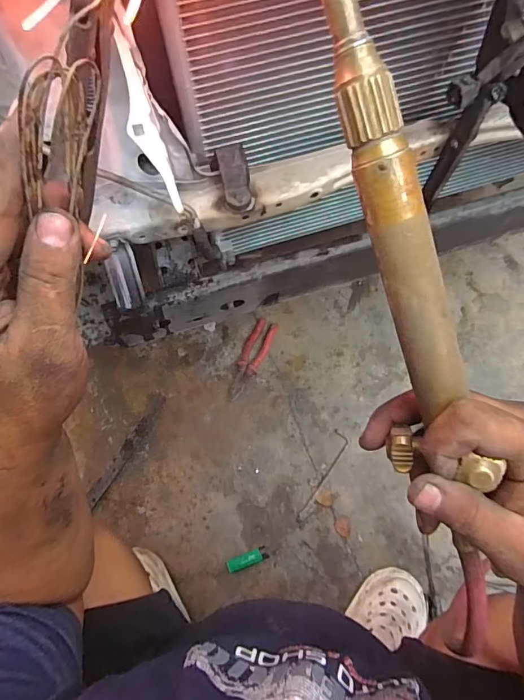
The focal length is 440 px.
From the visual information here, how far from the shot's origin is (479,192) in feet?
3.001

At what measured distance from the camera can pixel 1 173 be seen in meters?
0.183

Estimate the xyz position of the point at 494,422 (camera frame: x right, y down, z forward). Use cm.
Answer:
(11.6, 3.6, 22.1)

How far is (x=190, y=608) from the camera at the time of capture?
81.6 cm

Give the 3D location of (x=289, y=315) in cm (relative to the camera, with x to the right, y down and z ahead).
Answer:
(6.3, -7.8, 99.3)

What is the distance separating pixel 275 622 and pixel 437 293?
0.381 metres

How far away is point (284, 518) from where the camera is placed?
0.876 meters

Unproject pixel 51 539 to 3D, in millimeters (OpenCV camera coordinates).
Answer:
(-152, 137, 320)

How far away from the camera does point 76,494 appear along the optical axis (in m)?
0.338

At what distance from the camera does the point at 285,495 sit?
0.889 metres

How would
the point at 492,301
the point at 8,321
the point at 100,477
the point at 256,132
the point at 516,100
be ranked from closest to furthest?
the point at 8,321, the point at 516,100, the point at 256,132, the point at 100,477, the point at 492,301

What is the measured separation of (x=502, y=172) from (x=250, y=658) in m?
0.735

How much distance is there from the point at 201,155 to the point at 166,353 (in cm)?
53.0

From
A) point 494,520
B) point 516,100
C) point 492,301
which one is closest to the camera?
point 494,520

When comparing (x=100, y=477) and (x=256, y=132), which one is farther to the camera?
(x=100, y=477)

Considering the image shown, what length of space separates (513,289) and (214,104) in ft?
2.696

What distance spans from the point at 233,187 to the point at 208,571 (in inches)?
27.51

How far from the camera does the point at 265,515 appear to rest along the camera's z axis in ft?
2.886

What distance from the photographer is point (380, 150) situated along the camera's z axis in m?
0.204

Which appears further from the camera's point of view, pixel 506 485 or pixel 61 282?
pixel 506 485

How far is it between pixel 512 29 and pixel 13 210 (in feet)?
1.466

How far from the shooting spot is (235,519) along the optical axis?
0.876m

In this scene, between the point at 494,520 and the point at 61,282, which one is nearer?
the point at 61,282
